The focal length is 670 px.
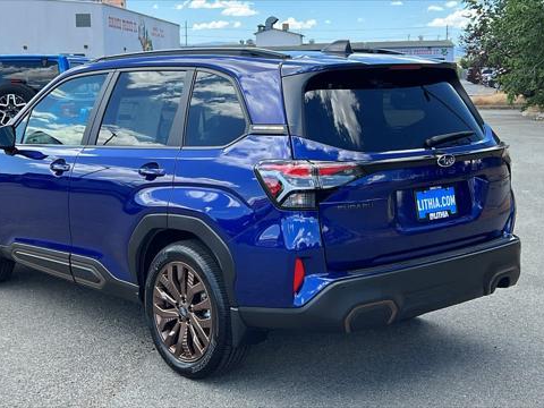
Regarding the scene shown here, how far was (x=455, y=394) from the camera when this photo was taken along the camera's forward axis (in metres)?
3.68

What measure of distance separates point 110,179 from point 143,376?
1.19m

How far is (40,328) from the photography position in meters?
4.60

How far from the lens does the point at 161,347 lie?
398 centimetres

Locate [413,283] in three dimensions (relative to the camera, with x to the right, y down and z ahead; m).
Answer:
(0.71, 0.40, 3.42)

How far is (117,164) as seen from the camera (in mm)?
4058

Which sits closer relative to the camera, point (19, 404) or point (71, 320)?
point (19, 404)

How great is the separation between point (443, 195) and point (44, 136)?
2845 mm

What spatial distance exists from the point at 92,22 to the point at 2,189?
2827 cm

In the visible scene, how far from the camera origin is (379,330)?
4.59 meters

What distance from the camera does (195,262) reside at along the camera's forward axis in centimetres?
364

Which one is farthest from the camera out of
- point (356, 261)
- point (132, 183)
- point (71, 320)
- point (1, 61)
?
point (1, 61)

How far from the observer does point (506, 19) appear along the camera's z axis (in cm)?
2718

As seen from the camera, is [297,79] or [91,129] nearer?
[297,79]

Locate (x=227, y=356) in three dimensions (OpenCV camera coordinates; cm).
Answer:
(-25, 84, 368)

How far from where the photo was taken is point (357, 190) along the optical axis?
327 cm

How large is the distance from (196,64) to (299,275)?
1456 millimetres

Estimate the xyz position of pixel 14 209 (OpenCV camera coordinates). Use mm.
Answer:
(-1914, 38, 4936)

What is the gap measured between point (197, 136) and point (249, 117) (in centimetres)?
41

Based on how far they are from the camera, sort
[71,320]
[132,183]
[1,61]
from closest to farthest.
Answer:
[132,183], [71,320], [1,61]

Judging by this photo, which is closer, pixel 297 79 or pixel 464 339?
pixel 297 79

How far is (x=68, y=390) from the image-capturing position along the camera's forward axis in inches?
145

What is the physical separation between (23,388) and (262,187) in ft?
5.83
